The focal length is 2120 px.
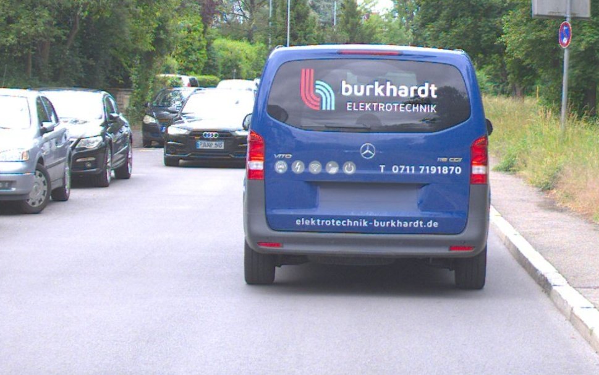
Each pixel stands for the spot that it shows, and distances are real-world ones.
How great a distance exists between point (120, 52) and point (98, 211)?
106ft

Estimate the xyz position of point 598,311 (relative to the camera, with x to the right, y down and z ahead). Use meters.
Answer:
(2.01, 0.83, 14.19)

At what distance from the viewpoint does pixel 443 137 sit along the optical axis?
15.1m

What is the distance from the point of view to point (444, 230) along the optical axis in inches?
593

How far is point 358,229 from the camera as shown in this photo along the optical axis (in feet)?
49.4

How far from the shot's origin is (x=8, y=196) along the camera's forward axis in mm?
22214

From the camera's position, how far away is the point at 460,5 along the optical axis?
248 ft

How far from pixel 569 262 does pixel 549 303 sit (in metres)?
2.74

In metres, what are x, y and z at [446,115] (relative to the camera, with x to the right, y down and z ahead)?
(1.04, -0.51, 15.08)

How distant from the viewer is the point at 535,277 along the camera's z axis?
1778 cm

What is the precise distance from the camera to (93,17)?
5562cm

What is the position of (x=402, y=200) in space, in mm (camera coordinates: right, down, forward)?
(726, 93, 15030)

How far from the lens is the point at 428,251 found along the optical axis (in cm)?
1500

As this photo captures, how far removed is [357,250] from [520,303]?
1.39 meters

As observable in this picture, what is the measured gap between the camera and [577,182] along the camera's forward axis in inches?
1103
